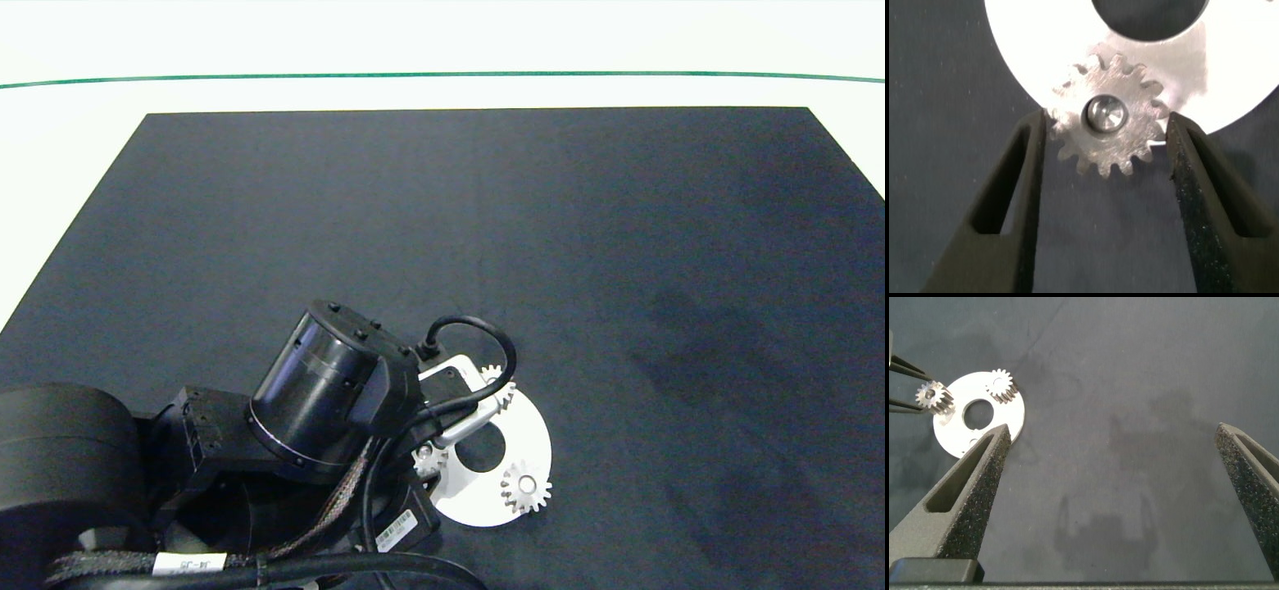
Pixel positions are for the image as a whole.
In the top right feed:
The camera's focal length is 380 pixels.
Which has the lower depth value, point (1199, 77) or the pin at pixel (1107, 110)?
It's the pin at pixel (1107, 110).
Can you tell how far point (912, 141) is from the camera?
Estimated at 17.6 cm.
How far from the camera would you say point (1161, 71) is?
It's 15.5 cm away.
If you stretched a string from the pin at pixel (1107, 110) straight to point (912, 141), how long would it be?
About 10.3 cm.
From the camera, how far is point (1085, 105)?
12.0 cm from the camera.
How far apart, point to point, are point (940, 62) and point (1085, 105)?
Roughly 8.3 cm.
Less than 30 cm from the camera: is that where point (1016, 16) is? Answer yes or no.
Yes.
how far away is point (897, 42) from point (1199, 77)
About 13.3 cm, straight-line.
